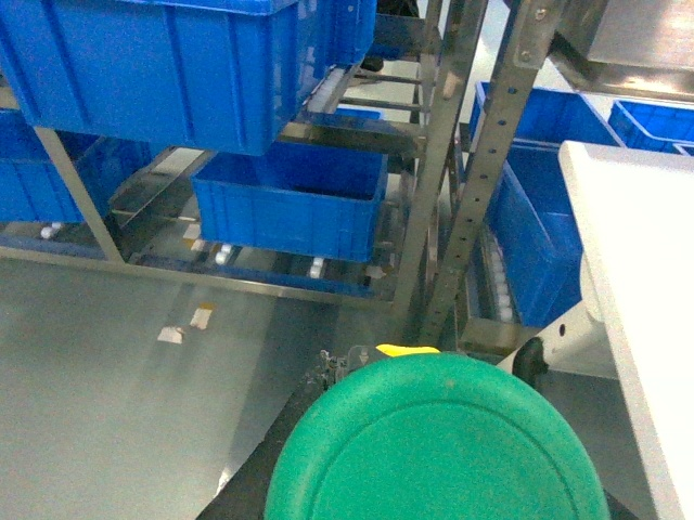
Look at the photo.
**Question:** Depth of the spot at pixel 529,241 from the viewer?
1) 1.517 meters
2) 0.805 meters
**Answer:** 2) 0.805 meters

**Question:** Depth of the green button @ 438,444 from the viewer?
1) 0.062 meters
2) 0.099 meters
**Answer:** 1) 0.062 meters

**Question:** Depth of the white table @ 641,271 from the viewer?
1) 0.397 meters
2) 0.208 meters
**Answer:** 1) 0.397 meters

**Question:** Depth of the spot at pixel 547,343 from the viewer?
1) 1.427 meters
2) 0.645 meters
3) 0.434 meters
4) 0.960 meters
**Answer:** 2) 0.645 meters

**Question:** Depth of the spot at pixel 320,459 from the viewer?
1) 0.189 meters
2) 0.108 meters
3) 0.035 meters
4) 0.061 meters
**Answer:** 4) 0.061 meters

**Question:** Depth of the spot at pixel 637,261 from the viewer?
1) 0.405 meters
2) 0.237 meters
3) 0.139 meters
4) 0.081 meters
**Answer:** 1) 0.405 meters

